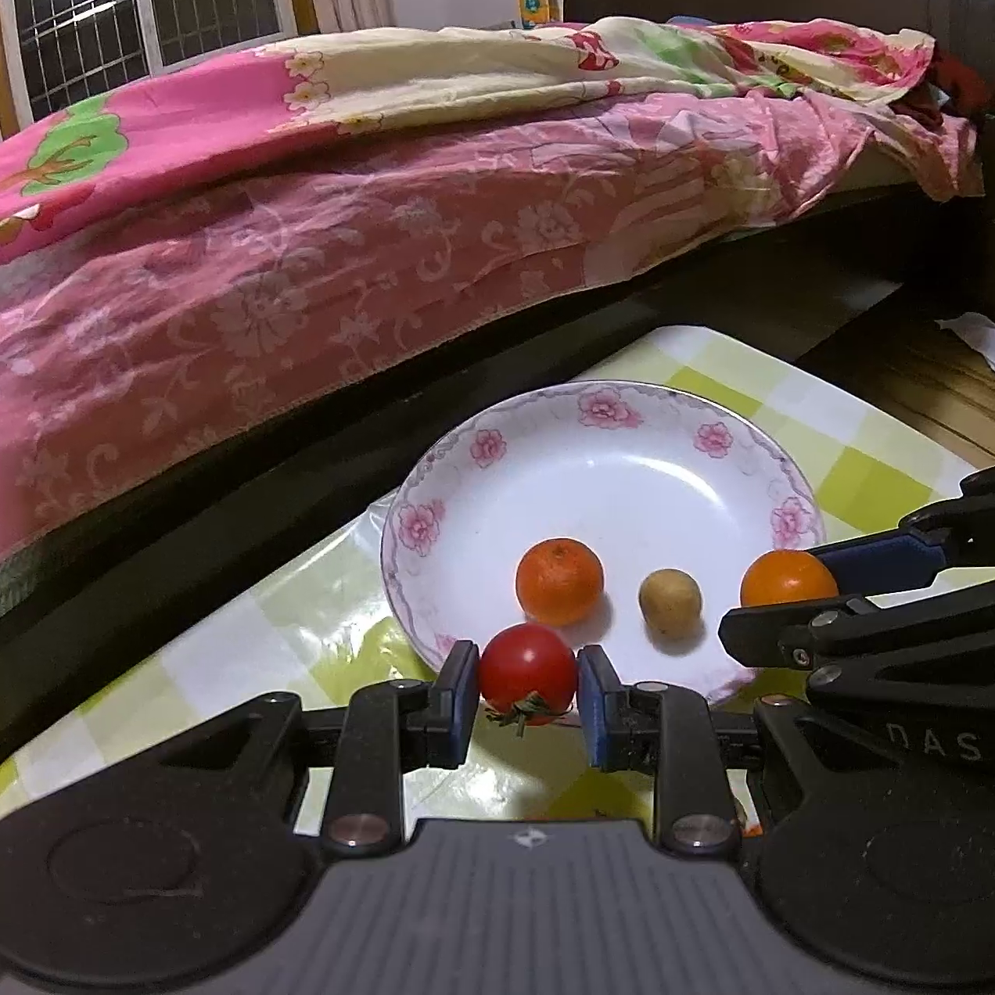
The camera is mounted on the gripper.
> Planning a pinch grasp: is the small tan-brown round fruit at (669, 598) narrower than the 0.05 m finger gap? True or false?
True
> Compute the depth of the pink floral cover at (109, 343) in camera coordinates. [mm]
Looks like 195 mm.
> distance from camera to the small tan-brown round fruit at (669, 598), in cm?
21 cm from the camera.
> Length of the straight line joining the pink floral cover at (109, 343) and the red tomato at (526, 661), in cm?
22 cm
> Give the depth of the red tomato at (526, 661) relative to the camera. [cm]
The depth is 14 cm.
